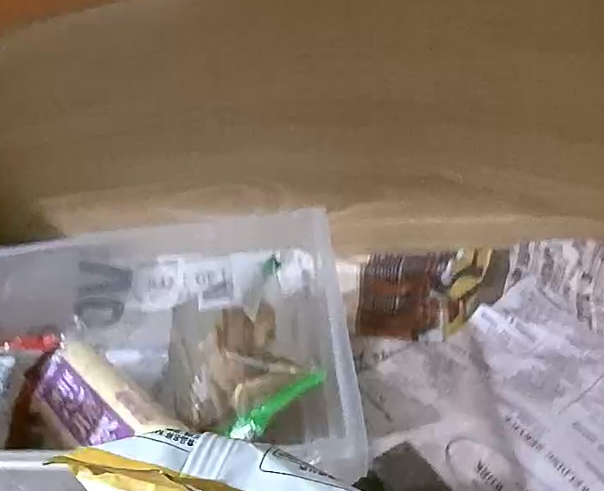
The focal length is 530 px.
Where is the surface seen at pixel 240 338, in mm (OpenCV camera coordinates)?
(-25, 38, 214)

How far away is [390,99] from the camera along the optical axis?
0.321 metres

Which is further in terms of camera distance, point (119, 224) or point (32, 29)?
point (119, 224)

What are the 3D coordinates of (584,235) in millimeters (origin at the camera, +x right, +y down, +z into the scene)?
(198, -16, 340)

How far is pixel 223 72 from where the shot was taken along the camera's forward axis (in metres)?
0.322

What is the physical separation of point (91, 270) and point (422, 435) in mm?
197

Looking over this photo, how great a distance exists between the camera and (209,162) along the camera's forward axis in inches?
13.82

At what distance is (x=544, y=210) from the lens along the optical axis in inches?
13.36

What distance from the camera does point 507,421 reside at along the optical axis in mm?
231

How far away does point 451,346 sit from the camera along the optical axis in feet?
0.962

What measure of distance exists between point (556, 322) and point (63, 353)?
0.286 meters

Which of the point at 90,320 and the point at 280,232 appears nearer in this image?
the point at 280,232

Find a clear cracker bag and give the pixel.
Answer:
[235,342]

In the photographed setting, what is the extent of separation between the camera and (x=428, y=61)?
30.7 cm

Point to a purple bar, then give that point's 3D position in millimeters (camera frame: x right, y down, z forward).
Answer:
[80,403], at (-96, 66, 211)

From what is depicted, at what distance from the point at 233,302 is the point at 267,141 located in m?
0.146

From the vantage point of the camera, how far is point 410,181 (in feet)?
1.130

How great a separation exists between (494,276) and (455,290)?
0.030 meters

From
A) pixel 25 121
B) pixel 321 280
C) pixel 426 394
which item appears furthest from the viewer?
pixel 25 121
